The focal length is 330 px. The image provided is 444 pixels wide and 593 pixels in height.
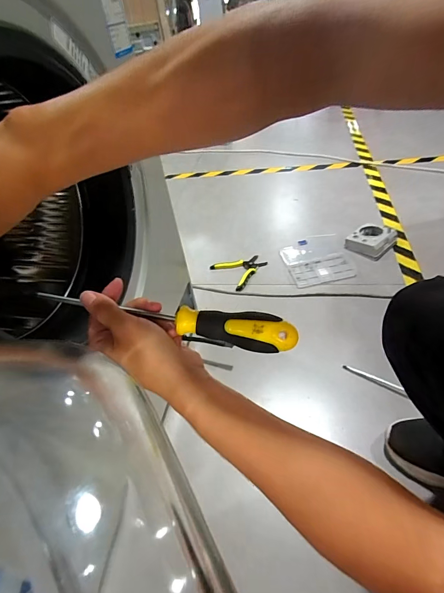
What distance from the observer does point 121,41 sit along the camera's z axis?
1.563ft

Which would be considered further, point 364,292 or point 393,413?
point 364,292

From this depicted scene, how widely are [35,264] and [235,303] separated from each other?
1.587ft

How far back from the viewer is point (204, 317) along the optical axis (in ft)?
0.96

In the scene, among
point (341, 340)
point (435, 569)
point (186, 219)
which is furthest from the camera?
point (186, 219)

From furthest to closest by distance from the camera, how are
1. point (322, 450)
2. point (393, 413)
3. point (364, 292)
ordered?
point (364, 292), point (393, 413), point (322, 450)

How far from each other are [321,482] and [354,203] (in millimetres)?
1157

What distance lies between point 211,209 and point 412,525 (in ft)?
3.98

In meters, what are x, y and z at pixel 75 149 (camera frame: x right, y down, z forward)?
(-0.095, -0.095, 0.217)

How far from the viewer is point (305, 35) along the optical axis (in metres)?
0.20

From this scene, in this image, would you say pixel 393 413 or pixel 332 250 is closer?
pixel 393 413

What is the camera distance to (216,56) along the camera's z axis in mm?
202

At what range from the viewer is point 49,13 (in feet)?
1.15

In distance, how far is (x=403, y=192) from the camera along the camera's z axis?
1172mm

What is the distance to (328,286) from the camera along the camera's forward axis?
914 millimetres

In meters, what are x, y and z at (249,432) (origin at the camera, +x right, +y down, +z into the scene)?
(0.021, 0.103, 0.254)

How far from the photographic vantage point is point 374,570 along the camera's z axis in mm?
210

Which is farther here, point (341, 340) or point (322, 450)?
point (341, 340)

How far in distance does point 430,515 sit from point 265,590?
36.9 centimetres

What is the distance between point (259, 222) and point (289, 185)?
0.30 meters

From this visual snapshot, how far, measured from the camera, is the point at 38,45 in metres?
0.34

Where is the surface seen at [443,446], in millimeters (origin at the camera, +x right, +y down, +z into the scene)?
(338, 228, 509)

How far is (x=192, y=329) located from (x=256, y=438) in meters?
0.10
